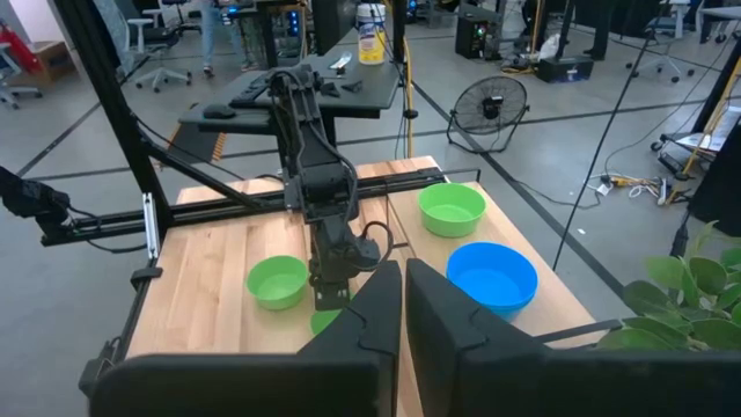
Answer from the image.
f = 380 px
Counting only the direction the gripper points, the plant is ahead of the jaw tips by 12 centimetres.
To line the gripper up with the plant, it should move 21 centimetres to the right and 11 centimetres down.
